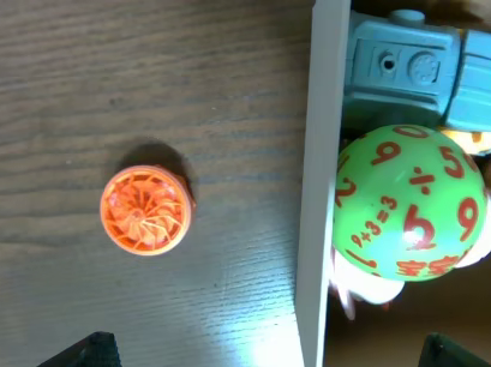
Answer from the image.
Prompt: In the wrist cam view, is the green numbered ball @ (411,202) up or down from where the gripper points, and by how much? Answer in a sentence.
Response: In the end effector's frame, the green numbered ball @ (411,202)'s up/down displacement from the approach line is 14 millimetres up.

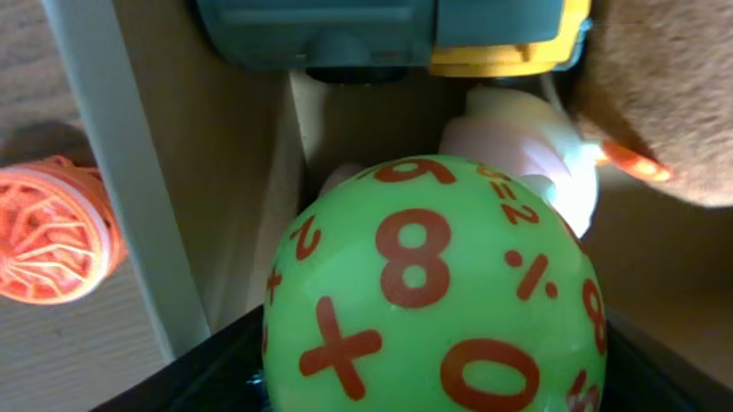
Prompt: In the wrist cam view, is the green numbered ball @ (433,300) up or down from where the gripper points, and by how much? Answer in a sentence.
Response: In the end effector's frame, the green numbered ball @ (433,300)'s up/down displacement from the approach line is 28 millimetres up.

